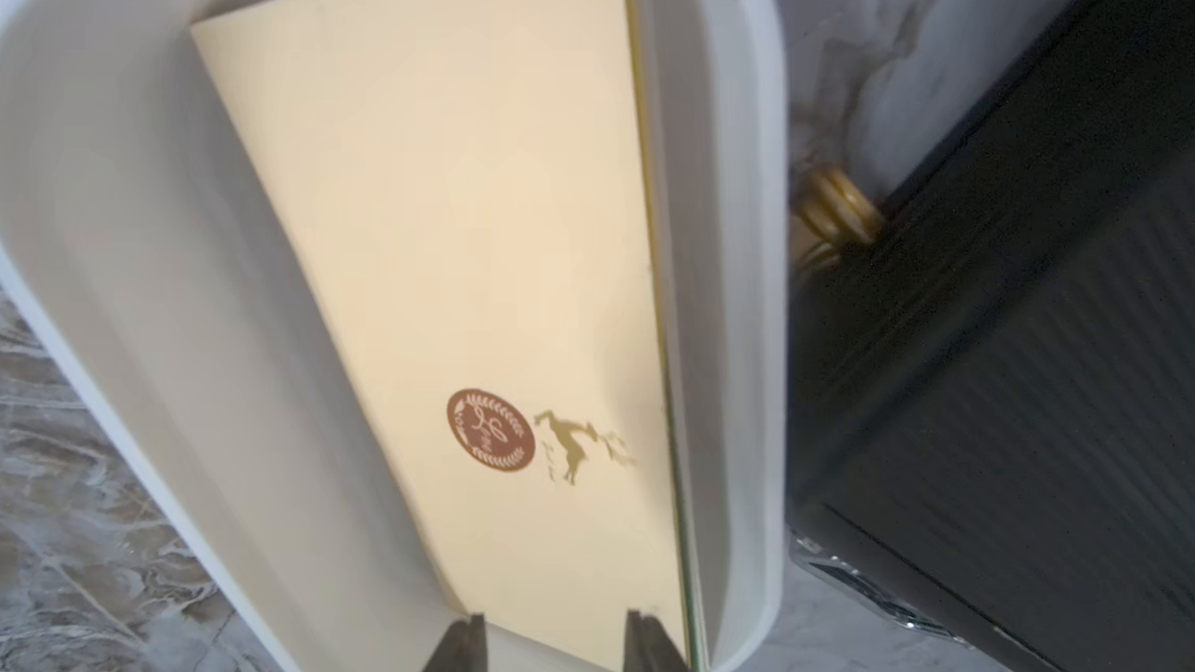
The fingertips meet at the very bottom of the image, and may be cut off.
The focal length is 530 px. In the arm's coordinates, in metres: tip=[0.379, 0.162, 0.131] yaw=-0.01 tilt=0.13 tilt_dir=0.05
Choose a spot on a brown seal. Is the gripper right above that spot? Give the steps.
Brown seal: pixel (491, 431)
Spot straight below the gripper: (532, 433)
Gap right in the image ~ -0.012 m
Gap up in the image ~ -0.004 m
Image right, in the arm's axes = (cos(yaw), sin(yaw)) = (cos(-0.01), sin(-0.01)) = (1.000, -0.010)
Image up, in the arm's axes = (-sin(yaw), cos(yaw)) = (0.010, 1.000)
Move = gap right * image right + gap up * image up = -0.012 * (1.000, -0.010) + (-0.004) * (0.010, 1.000) = (-0.012, -0.004) m
New position = tip + move = (0.379, 0.162) + (-0.012, -0.004) = (0.367, 0.158) m
Distance to move = sqrt((-0.012)**2 + (-0.004)**2) = 0.013 m
Lined up (within 0.02 m)? 0.013 < 0.02, so yes
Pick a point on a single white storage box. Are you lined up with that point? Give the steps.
Single white storage box: pixel (81, 241)
Spot straight below the gripper: (532, 433)
Gap right in the image ~ -0.099 m
Gap up in the image ~ 0.055 m
Image right, in the arm's axes = (cos(yaw), sin(yaw)) = (cos(-0.01), sin(-0.01)) = (1.000, -0.010)
Image up, in the arm's axes = (-sin(yaw), cos(yaw)) = (0.010, 1.000)
Move = gap right * image right + gap up * image up = -0.099 * (1.000, -0.010) + 0.055 * (0.010, 1.000) = (-0.098, 0.056) m
New position = tip + move = (0.379, 0.162) + (-0.098, 0.056) = (0.281, 0.218) m
Distance to move = sqrt((-0.098)**2 + 0.056**2) = 0.113 m
Lined up (within 0.02 m)? 0.113 >= 0.02, so no
